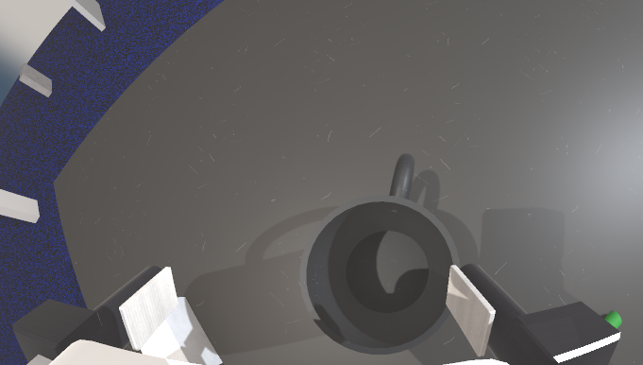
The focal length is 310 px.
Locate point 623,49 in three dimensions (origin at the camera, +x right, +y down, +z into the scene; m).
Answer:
(0.356, -0.162, 0.224)

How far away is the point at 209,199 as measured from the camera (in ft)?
0.951

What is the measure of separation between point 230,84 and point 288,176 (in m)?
0.132

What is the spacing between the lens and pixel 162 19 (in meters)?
1.846

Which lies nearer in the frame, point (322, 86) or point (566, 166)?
point (566, 166)

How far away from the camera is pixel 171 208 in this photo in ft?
0.980

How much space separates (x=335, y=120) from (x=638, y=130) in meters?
0.323

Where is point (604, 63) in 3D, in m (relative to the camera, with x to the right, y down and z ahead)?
(0.310, -0.134, 0.227)

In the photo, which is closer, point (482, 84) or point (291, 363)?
point (291, 363)

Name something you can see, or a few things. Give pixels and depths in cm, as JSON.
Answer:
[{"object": "mug", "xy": [379, 270], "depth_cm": 23.2}, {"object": "box", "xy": [181, 338], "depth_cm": 22.1}]

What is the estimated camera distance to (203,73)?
33.9 centimetres

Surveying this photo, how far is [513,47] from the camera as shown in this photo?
0.258 meters

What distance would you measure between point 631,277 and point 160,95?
1.789 ft

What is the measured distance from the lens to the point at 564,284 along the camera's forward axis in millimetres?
194

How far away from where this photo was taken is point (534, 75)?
24.5cm

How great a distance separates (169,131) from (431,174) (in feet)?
0.920

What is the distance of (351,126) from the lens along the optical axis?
0.275 meters

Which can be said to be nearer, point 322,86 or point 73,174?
point 322,86
